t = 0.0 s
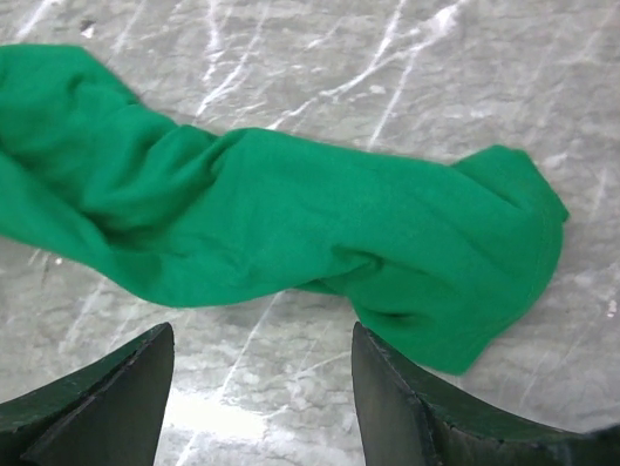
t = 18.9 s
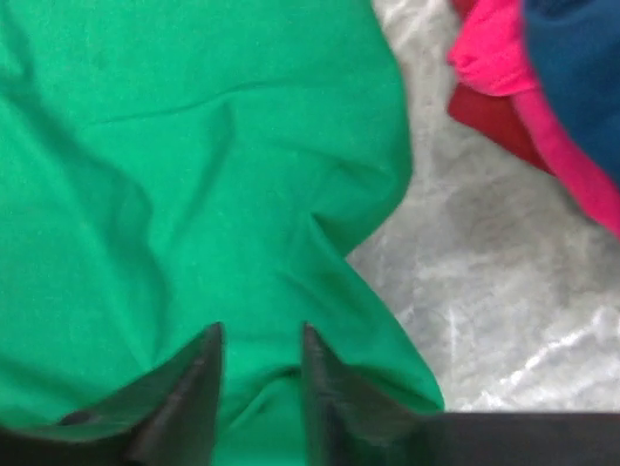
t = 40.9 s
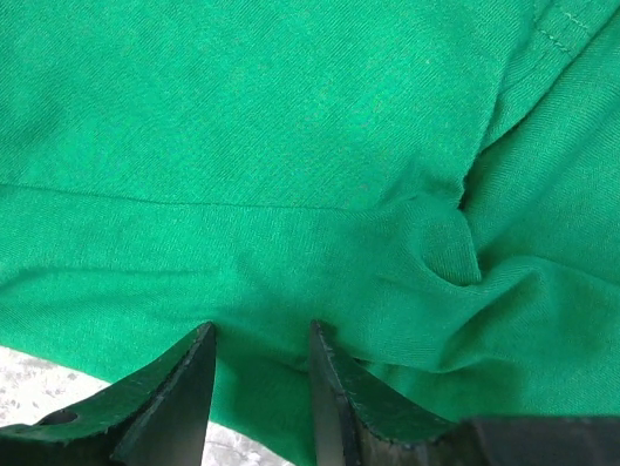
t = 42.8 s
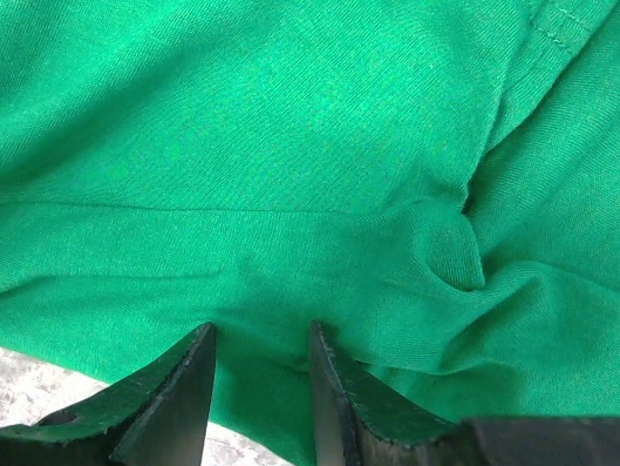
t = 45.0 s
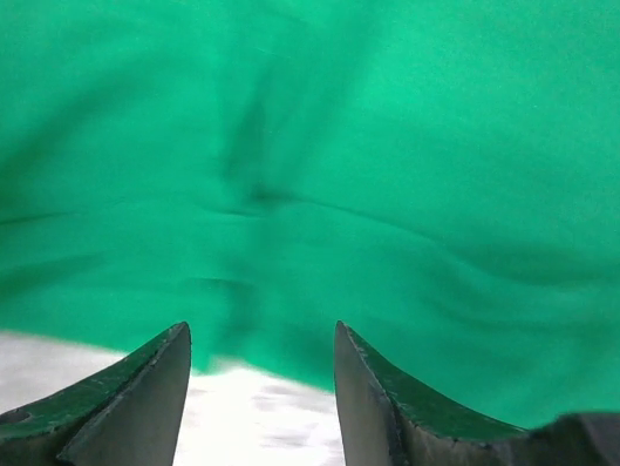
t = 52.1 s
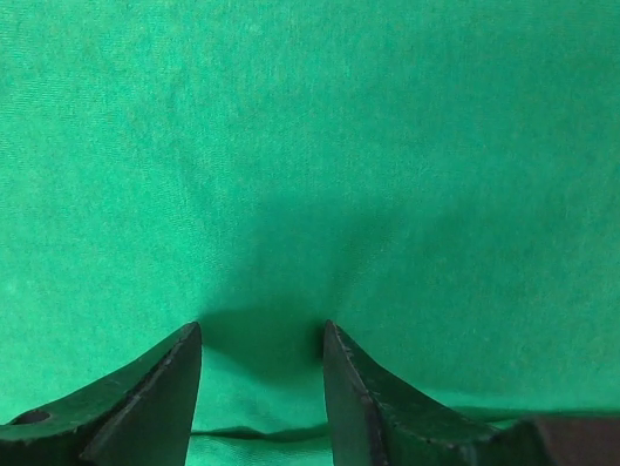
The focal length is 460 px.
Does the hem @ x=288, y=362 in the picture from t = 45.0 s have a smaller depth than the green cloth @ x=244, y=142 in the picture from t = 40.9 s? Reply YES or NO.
NO.
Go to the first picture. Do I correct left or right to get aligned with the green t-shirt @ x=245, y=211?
left
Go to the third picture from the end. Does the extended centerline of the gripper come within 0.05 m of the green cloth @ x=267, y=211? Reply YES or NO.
YES.
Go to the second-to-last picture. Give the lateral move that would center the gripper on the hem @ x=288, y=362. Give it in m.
right by 0.011
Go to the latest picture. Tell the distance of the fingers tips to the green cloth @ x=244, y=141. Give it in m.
0.061
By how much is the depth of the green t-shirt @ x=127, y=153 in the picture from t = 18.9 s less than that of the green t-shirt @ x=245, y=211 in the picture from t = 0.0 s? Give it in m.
0.049
